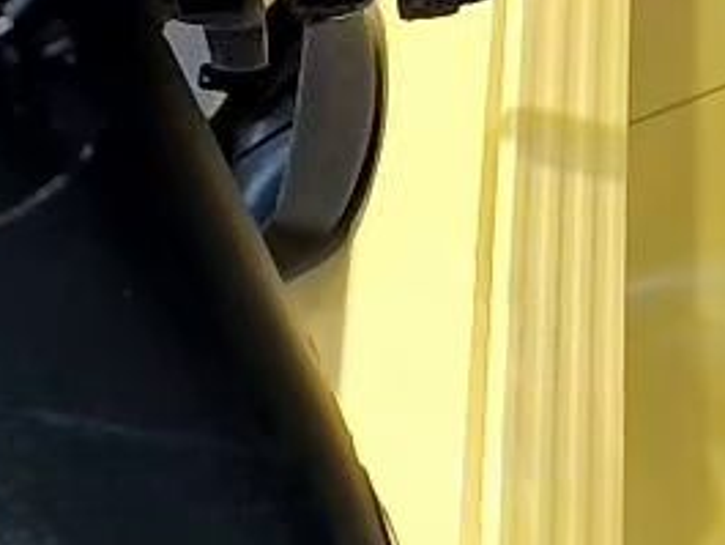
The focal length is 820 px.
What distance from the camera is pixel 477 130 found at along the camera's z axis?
0.30 metres

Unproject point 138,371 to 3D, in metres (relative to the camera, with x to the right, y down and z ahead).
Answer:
(-0.018, 0.008, 0.064)

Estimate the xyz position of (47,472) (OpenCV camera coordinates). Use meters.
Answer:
(-0.026, 0.016, 0.066)

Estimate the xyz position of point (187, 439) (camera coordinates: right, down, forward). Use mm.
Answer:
(-15, 14, 68)

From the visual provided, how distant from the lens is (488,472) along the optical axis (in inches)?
10.91

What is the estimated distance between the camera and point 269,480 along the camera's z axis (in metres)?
0.07

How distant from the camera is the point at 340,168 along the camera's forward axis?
0.37 m

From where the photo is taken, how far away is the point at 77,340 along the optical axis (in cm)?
6.1

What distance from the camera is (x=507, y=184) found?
11.48 inches

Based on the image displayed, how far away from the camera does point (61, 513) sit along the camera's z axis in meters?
0.07

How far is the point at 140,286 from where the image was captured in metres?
0.06

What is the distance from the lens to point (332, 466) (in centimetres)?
7.9
